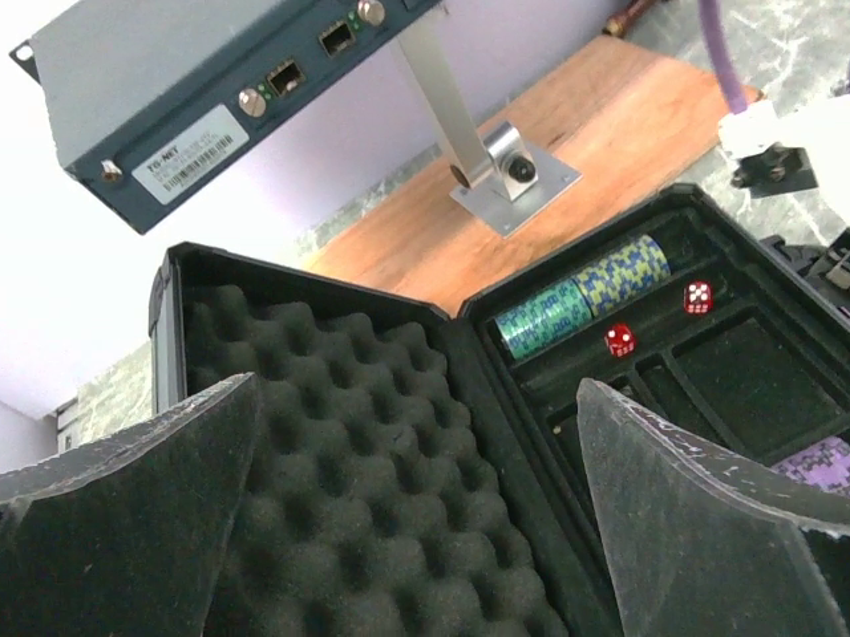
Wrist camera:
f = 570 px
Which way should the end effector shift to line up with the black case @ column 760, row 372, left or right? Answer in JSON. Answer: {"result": "right"}
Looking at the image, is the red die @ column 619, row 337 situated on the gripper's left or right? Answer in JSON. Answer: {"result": "right"}
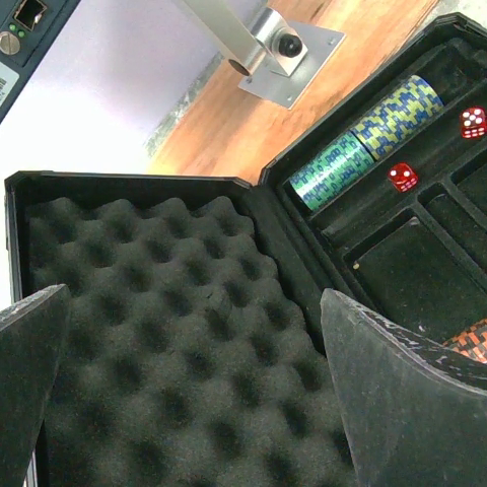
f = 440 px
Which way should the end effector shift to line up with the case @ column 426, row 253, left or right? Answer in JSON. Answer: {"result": "right"}
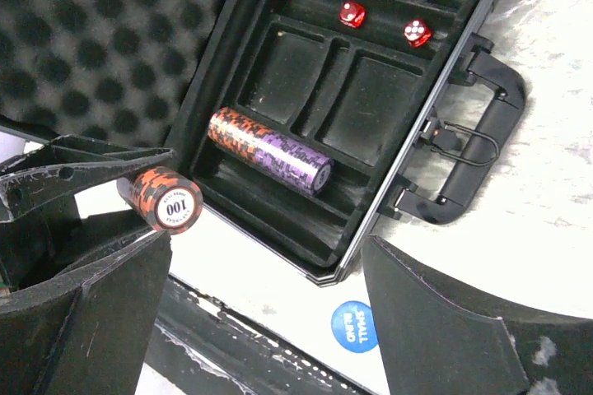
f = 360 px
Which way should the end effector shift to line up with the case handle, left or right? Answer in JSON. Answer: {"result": "right"}
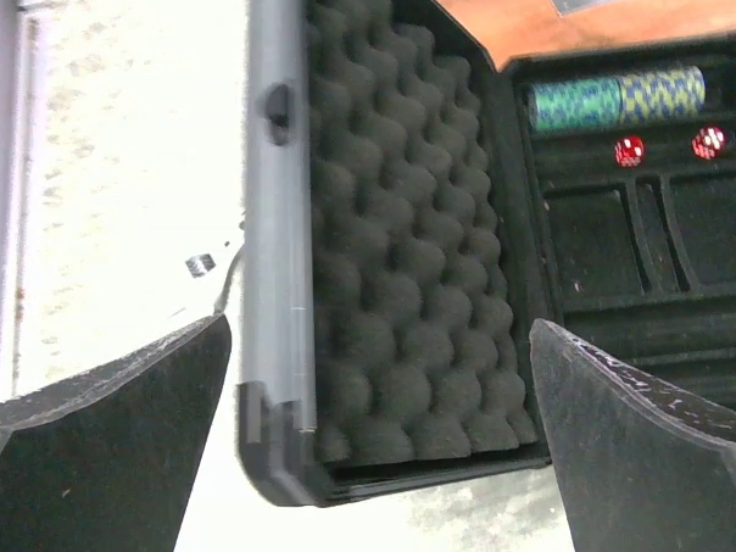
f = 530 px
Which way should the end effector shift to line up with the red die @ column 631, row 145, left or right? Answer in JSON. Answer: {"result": "right"}
